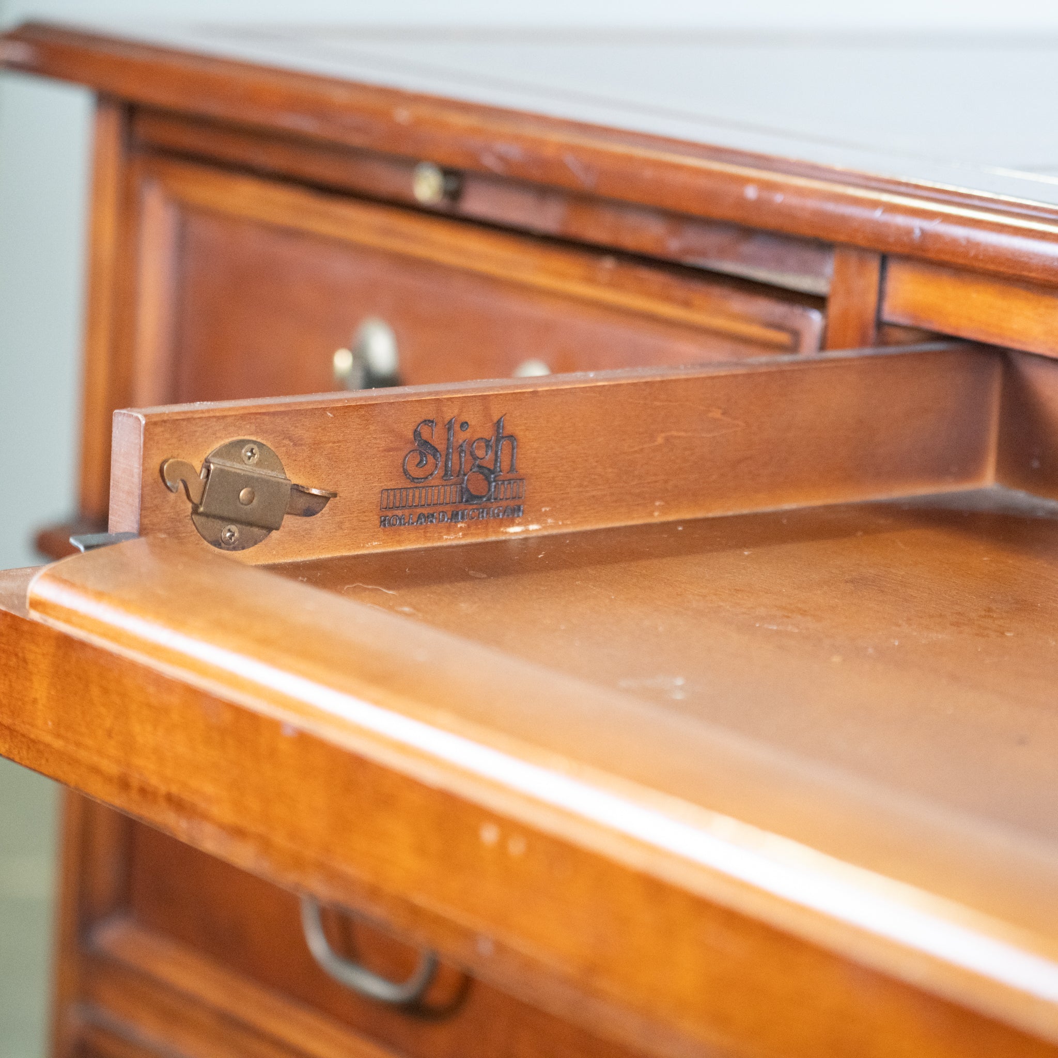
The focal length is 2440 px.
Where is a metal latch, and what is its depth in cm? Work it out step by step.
Pixel: (241, 494)
Edges: (165, 483), (326, 504)
Apparent span = sqrt((326 - 165)**2 + (504 - 483)**2) = 162 px
Real span ~ 5.3 cm
Depth = focal length * real span / apparent span = 2440 * 5.3 / 162 = 79.8 cm
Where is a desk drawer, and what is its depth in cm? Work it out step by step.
Pixel: (418, 280)
Edges: (143, 275), (820, 323)
Apparent span = sqrt((820 - 143)**2 + (323 - 275)**2) = 679 px
Real span ~ 35.1 cm
Depth = focal length * real span / apparent span = 2440 * 35.1 / 679 = 126.1 cm
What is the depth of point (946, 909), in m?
0.58
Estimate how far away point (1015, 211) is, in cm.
92.9
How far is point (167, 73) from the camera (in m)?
1.30
